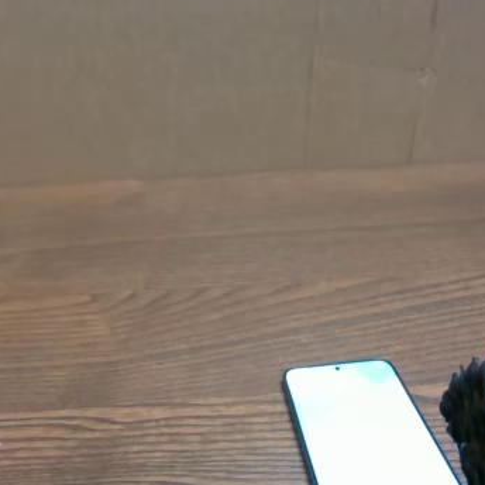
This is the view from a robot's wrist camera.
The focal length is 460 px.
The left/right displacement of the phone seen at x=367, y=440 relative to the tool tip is 0.10 m to the right.
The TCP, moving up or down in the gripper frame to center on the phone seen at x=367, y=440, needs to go 0.15 m down.
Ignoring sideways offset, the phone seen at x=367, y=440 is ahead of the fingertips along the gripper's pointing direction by 0.11 m.
